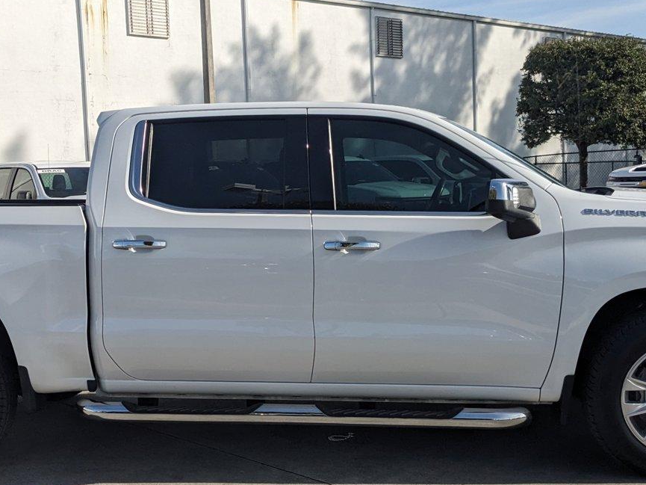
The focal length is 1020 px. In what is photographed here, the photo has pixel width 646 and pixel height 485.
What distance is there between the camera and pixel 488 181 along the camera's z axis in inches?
205

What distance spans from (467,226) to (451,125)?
0.57m

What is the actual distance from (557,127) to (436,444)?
95.6ft

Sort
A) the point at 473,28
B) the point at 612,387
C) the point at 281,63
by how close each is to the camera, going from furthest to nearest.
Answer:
the point at 473,28
the point at 281,63
the point at 612,387

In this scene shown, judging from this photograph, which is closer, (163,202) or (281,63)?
(163,202)

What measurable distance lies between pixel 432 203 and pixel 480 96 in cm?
3070

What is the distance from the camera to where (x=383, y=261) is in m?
5.10

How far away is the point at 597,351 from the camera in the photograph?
512 cm

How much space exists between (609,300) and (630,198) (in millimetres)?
537

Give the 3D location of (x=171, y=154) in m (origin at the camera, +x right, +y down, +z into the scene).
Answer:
(-0.81, -0.47, 5.41)

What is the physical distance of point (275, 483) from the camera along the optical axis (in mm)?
5253

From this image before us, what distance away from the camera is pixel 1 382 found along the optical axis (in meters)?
5.30

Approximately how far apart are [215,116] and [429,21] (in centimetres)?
2881

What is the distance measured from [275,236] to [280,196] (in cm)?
25

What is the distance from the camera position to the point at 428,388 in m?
5.18

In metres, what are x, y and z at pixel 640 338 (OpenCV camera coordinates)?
(1.55, 0.47, 5.04)

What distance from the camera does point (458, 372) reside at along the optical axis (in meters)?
5.14

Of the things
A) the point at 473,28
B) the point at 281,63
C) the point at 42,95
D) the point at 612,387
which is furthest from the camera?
the point at 473,28

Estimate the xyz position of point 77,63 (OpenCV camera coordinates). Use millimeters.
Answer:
(-5833, -4252, 24124)

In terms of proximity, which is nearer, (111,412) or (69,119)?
(111,412)

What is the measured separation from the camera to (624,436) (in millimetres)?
5077

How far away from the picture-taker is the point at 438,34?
110 ft
